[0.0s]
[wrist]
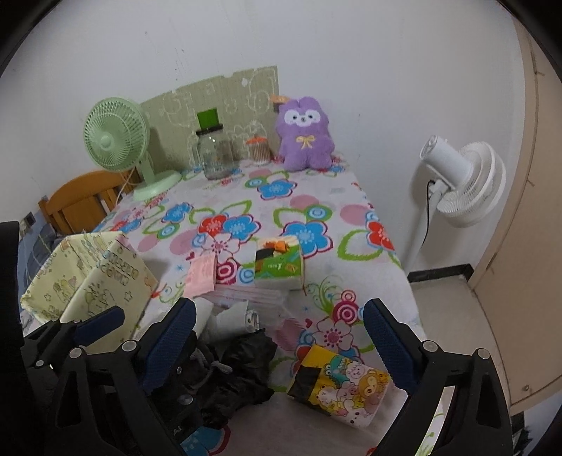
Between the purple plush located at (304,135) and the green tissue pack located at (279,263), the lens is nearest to the green tissue pack.
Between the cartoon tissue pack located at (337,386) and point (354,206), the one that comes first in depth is the cartoon tissue pack located at (337,386).
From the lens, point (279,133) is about fifty-one centimetres away.
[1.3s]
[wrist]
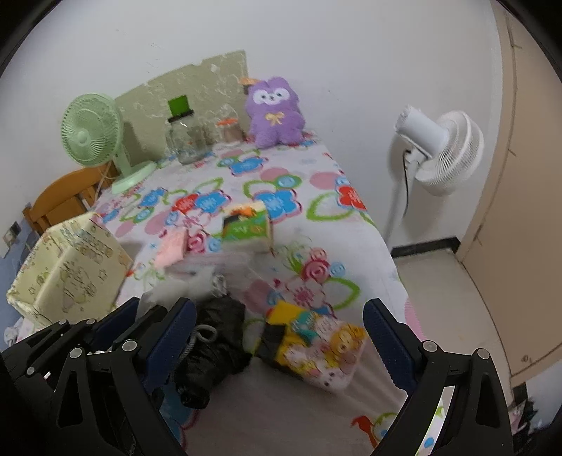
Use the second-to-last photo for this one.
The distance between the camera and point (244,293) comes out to twenty-two centimetres.
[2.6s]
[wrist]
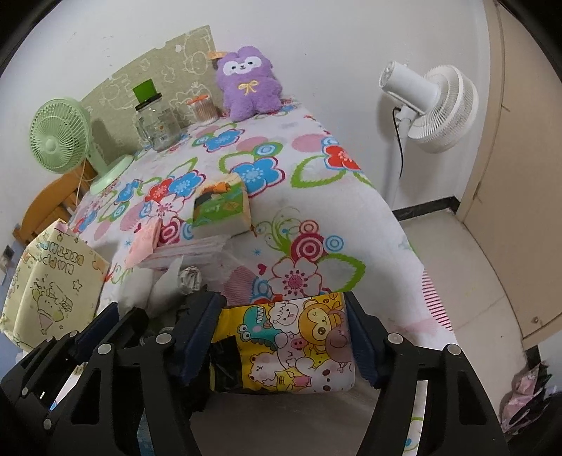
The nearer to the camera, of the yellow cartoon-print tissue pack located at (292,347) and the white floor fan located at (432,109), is the yellow cartoon-print tissue pack.
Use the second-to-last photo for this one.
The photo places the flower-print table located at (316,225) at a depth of twenty-six centimetres.
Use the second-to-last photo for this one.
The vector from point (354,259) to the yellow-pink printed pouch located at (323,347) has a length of eleven centimetres.
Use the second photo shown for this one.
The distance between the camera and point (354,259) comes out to twenty-two centimetres.
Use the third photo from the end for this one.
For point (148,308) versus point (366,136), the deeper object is point (366,136).
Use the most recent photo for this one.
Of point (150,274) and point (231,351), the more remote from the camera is point (150,274).
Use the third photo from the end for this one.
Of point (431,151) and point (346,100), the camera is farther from point (346,100).
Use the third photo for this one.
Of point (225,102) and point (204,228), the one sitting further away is point (225,102).
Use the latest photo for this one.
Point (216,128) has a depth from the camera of forty-three centimetres.
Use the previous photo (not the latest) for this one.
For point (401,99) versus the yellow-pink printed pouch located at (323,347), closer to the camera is the yellow-pink printed pouch located at (323,347).
